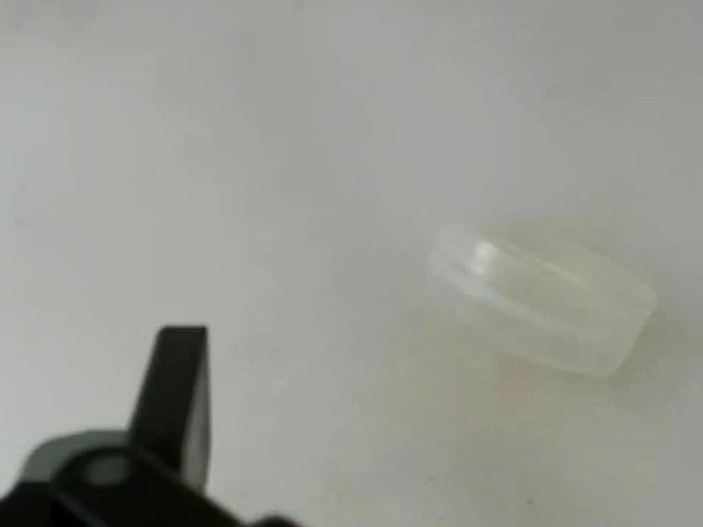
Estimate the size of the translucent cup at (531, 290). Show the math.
True size ~ 5.2 cm
Opposite edges: (437, 240), (634, 346)
Apparent size = sqrt((634 - 437)**2 + (346 - 240)**2) = 224 px
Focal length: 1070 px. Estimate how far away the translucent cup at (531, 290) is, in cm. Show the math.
Distance = focal length * true size / apparent size = 1070 * 5.2 / 224 = 24.8 cm
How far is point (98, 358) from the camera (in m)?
0.25
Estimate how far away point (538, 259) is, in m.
0.24
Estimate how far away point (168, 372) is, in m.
0.14
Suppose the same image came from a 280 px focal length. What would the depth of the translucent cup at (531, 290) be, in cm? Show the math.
Distance = focal length * true size / apparent size = 280 * 5.2 / 224 = 6.5 cm
